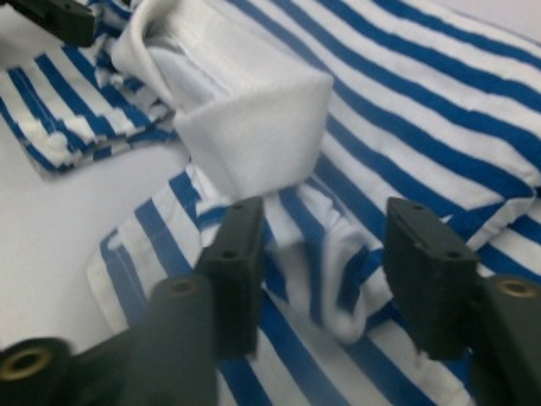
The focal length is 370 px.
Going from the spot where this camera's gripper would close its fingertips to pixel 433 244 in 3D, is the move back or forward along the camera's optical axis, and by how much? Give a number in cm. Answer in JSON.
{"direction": "back", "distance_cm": 3.9}

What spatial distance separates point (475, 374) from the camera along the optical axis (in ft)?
0.204

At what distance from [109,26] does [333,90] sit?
14.9 centimetres

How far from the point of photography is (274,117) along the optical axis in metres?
0.126

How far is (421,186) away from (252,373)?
0.302 feet

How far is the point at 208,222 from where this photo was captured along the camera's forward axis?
14.2cm

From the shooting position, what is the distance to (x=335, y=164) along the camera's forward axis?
6.22 inches

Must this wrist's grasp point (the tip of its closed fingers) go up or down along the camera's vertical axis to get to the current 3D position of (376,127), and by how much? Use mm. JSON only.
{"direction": "up", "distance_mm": 40}

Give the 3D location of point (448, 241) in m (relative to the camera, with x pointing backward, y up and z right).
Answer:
(-0.073, -0.008, 0.037)

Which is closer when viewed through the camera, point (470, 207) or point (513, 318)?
point (513, 318)

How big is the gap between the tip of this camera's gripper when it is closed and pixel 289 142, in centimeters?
3.3

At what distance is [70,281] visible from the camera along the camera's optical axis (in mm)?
156

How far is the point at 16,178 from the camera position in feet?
0.650

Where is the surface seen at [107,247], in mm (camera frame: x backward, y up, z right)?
(-148, -18, -64)

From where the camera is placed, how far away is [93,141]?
0.186 metres

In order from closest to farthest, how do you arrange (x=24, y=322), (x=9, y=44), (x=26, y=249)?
(x=24, y=322) → (x=26, y=249) → (x=9, y=44)

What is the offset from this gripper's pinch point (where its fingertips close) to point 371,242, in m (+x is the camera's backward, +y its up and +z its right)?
(-0.007, -0.007, 0.018)

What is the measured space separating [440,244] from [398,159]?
8.6 centimetres

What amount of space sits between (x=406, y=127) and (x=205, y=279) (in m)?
0.122

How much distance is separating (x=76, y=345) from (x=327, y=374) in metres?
0.092

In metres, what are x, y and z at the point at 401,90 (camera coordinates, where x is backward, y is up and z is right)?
(-0.168, 0.053, 0.061)

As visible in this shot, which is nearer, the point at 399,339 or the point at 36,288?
the point at 399,339

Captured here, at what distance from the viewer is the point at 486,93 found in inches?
5.77

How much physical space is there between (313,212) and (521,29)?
16.4 cm

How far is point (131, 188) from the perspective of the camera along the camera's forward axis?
178 mm

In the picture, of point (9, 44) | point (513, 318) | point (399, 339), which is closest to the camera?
point (513, 318)

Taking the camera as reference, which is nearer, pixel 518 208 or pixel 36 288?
pixel 518 208
